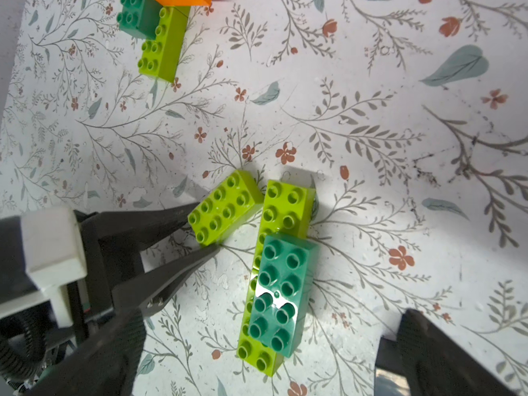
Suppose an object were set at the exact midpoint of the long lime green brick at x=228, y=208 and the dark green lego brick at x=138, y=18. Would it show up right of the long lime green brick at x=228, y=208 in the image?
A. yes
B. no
B.
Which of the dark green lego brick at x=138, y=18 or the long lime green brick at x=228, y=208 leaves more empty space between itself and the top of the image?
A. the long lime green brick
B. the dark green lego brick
A.
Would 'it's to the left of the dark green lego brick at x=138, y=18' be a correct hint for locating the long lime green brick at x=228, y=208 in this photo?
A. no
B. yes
A.
